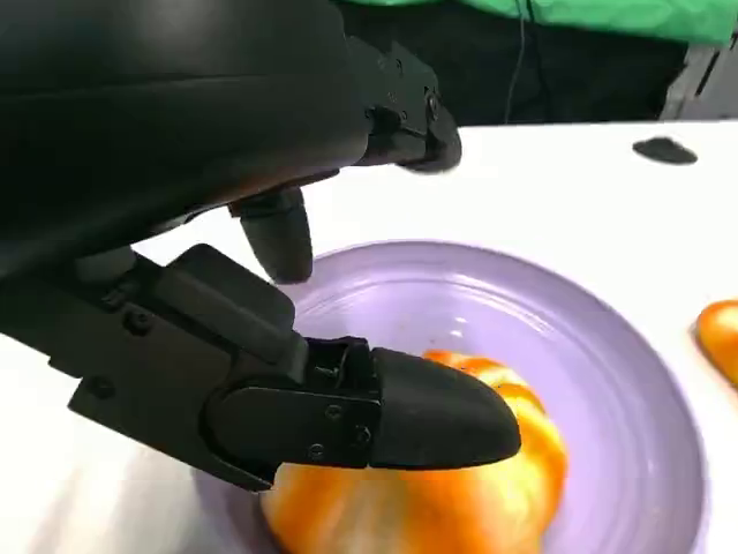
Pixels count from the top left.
distance from camera to point column 445, row 184, in mm? Roughly is fine. Don't use digits.
Answer:
three hundred ninety-seven millimetres
Quick one: the plate at column 624, row 382 or point column 602, row 61, which is farther out from the camera?
Answer:
point column 602, row 61
Who is nearer to the camera, point column 602, row 233 or point column 31, row 362?
Answer:
point column 31, row 362
what is distance of point column 423, row 269 to the camera
(Unit: mm) Roughly is fine. Don't use digits.
Answer:
two hundred sixty-eight millimetres
Looking at this photo, would you say point column 674, row 462 is nearer to the camera than point column 608, row 413? Return a boolean.
Answer:
true
